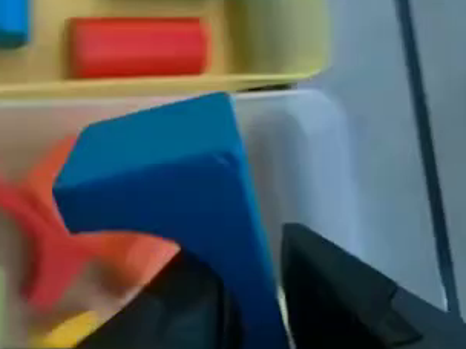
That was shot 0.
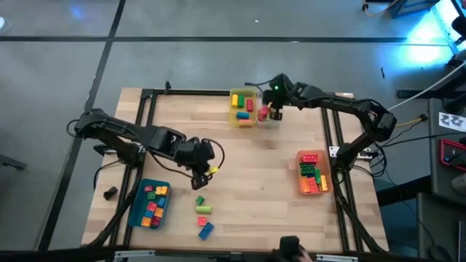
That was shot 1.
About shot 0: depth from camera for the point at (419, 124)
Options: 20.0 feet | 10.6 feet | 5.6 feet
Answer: 5.6 feet
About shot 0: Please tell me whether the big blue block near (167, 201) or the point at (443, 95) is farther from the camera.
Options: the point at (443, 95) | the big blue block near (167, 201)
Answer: the point at (443, 95)
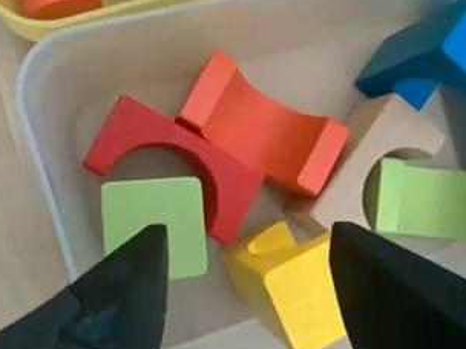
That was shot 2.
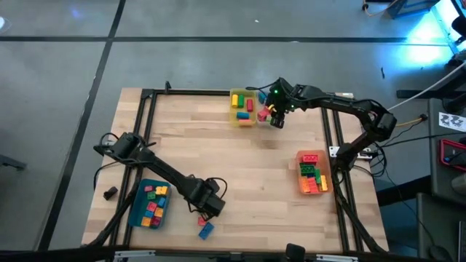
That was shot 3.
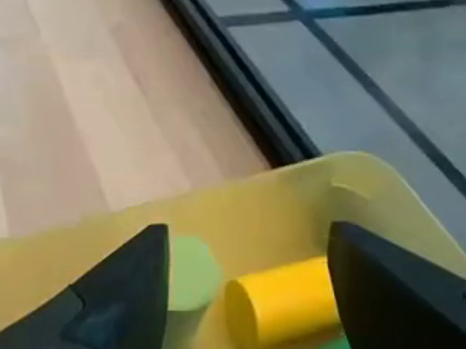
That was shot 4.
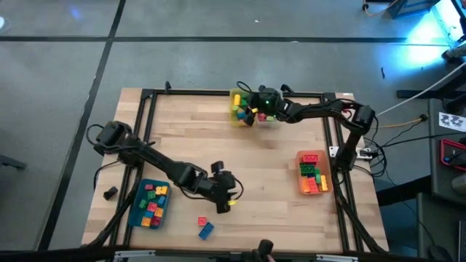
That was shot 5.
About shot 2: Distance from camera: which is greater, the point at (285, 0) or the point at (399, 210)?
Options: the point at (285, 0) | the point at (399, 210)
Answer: the point at (399, 210)
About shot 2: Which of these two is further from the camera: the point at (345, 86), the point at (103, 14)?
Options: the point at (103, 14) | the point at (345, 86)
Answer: the point at (345, 86)
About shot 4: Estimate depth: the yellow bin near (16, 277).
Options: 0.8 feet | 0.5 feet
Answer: 0.5 feet
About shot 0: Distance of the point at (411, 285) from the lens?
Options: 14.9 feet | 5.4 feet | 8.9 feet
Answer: 5.4 feet
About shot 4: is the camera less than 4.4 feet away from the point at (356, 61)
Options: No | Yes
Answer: No
